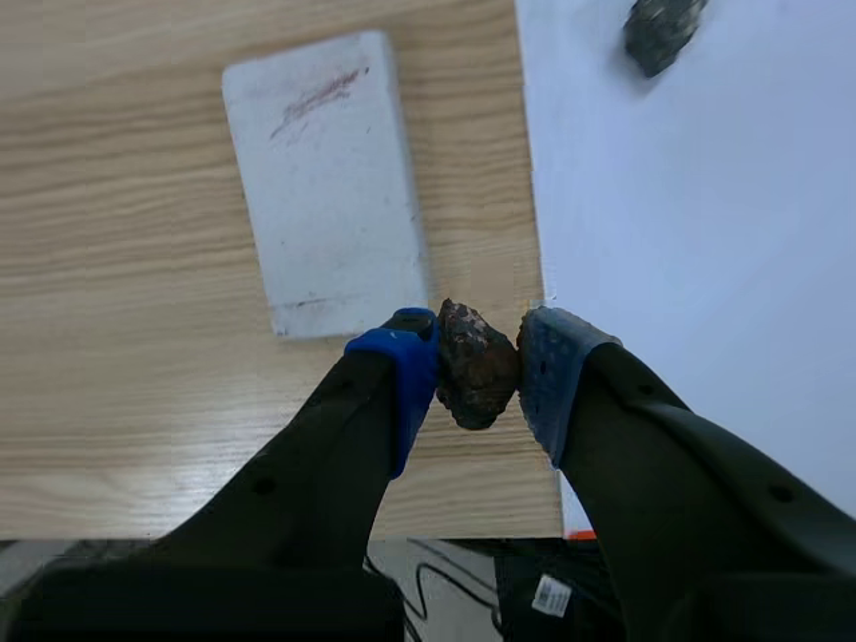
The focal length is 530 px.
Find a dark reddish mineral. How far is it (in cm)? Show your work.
Location: (478, 365)
Opposite edges: (478, 312), (478, 430)
Apparent span = 430 − 312 = 118 px
Real span ≈ 3.2 cm
Distance = focal length × real span / apparent span = 530 × 3.2 / 118 = 14.4 cm
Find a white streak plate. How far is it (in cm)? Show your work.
Location: (324, 187)
Opposite edges: (248, 206), (410, 172)
Apparent span = √((410 − 248)² + (206 − 172)²) = 166 px
Real span ≈ 6.1 cm
Distance = focal length × real span / apparent span = 530 × 6.1 / 166 = 19.5 cm
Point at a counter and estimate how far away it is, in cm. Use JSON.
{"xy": [122, 403], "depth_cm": 23.6}
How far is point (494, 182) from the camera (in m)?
0.18
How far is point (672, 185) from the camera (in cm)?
17.4
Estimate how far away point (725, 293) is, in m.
0.18
